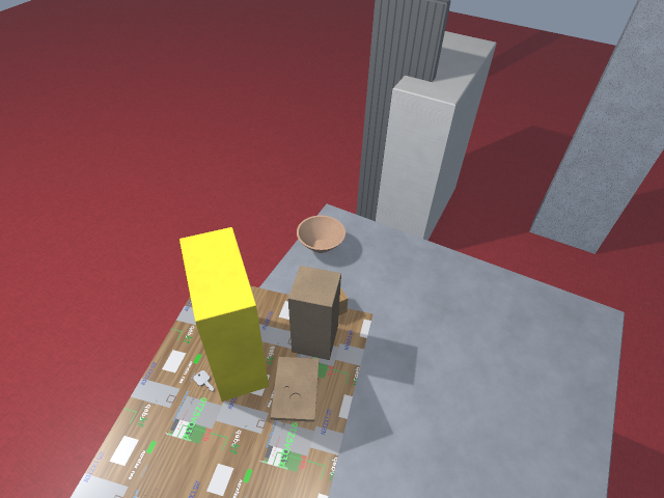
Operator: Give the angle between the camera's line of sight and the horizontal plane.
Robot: about 47°
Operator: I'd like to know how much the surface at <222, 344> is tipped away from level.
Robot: about 90°
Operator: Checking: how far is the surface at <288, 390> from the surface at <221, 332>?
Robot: about 0.206 m
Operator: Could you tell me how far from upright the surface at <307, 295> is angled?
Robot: about 90°
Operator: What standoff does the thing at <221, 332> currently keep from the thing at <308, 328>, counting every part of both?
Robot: about 0.056 m
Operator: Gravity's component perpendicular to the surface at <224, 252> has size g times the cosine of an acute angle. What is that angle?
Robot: about 0°
